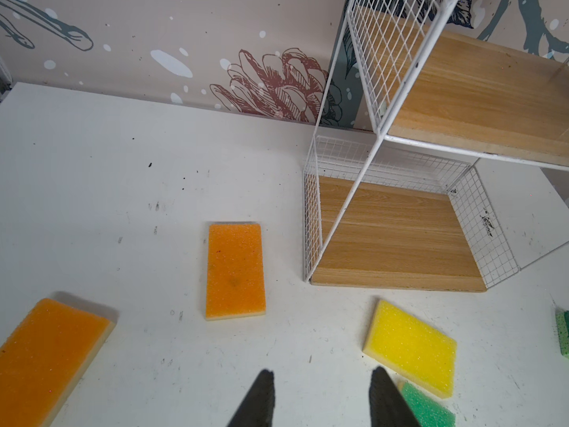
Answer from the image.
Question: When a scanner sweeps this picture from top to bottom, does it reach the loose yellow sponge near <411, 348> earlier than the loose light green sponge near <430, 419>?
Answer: yes

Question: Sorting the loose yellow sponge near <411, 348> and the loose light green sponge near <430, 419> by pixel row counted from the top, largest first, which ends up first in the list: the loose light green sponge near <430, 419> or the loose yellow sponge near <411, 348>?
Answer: the loose light green sponge

